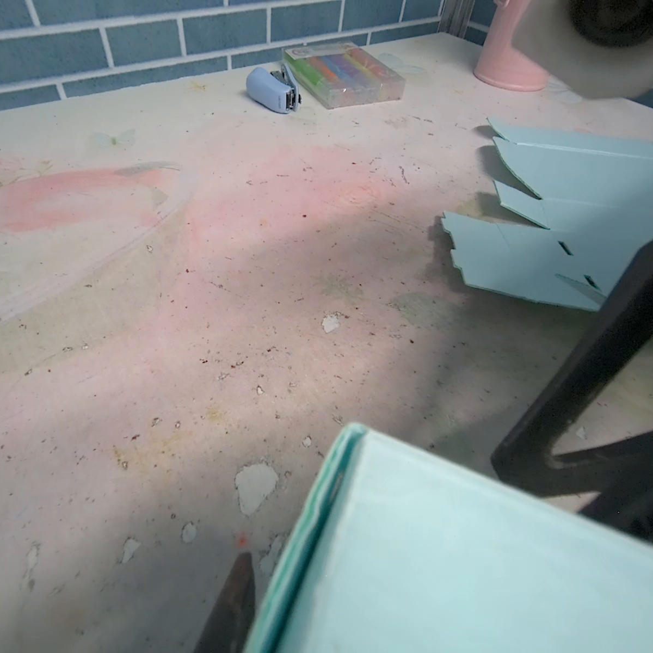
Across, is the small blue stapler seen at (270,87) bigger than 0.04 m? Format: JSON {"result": true}
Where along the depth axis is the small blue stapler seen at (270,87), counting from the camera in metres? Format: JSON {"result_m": 0.388}
